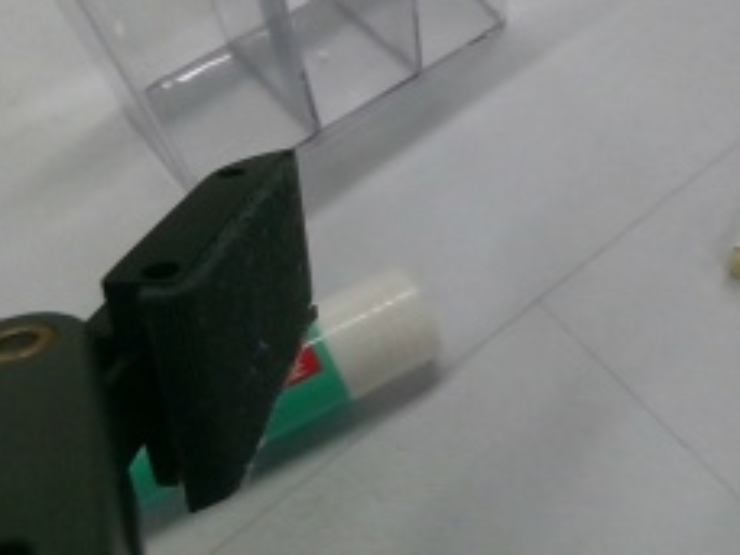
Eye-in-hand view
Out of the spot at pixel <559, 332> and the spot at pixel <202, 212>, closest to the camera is the spot at pixel <202, 212>.
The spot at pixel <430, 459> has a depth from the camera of 17 cm.
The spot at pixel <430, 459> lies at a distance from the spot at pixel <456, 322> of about 4 cm.
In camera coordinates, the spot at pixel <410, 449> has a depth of 17 cm.
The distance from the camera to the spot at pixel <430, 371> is 18 cm.
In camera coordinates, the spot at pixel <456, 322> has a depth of 19 cm.
